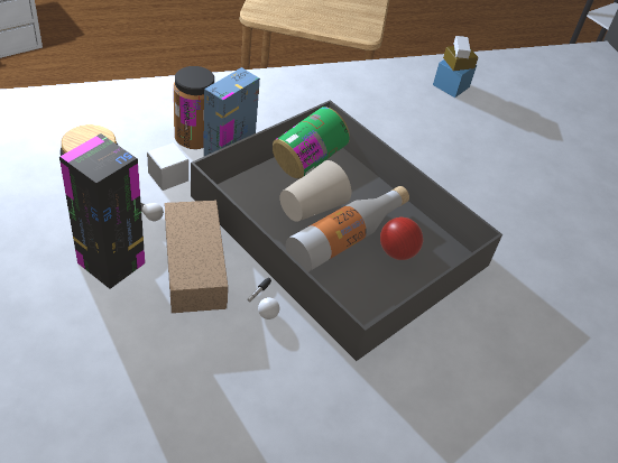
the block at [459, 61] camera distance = 1.44 m
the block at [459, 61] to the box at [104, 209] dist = 0.80 m
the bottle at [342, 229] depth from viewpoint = 1.13 m
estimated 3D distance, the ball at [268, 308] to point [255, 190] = 0.27 m
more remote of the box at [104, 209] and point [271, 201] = point [271, 201]
